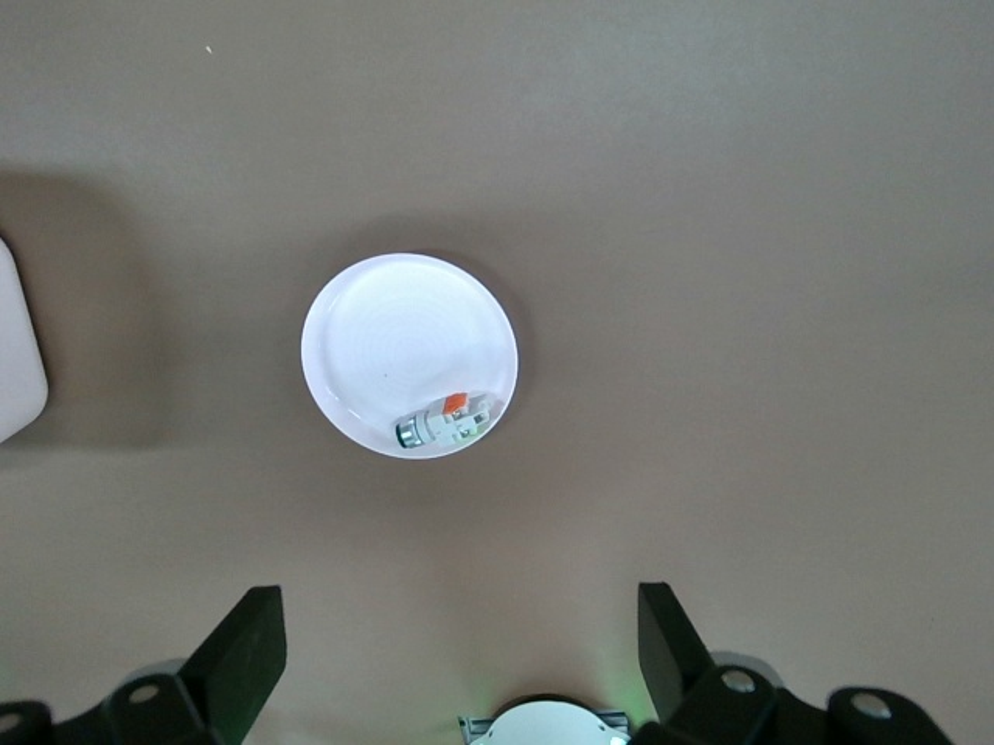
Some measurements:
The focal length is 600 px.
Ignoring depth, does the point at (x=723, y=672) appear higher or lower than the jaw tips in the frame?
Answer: Lower.
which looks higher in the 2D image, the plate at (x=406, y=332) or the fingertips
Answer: The plate at (x=406, y=332).
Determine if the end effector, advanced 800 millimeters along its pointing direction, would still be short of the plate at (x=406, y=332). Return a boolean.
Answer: False
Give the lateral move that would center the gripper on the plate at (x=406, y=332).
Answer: Left: 6.6 centimeters.
